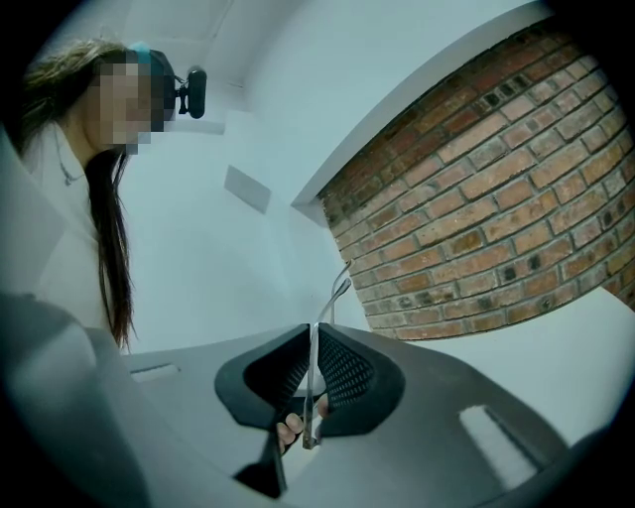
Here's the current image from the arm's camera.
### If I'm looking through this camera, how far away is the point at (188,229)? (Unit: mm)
That's 441 millimetres.

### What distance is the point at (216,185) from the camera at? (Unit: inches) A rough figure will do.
22 inches, roughly.

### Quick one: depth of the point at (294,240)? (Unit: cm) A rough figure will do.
Its depth is about 58 centimetres.

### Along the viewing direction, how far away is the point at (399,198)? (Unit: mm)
426 millimetres from the camera.

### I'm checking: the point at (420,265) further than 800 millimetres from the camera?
no

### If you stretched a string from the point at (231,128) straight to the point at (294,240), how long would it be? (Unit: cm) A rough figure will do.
88 centimetres or so.

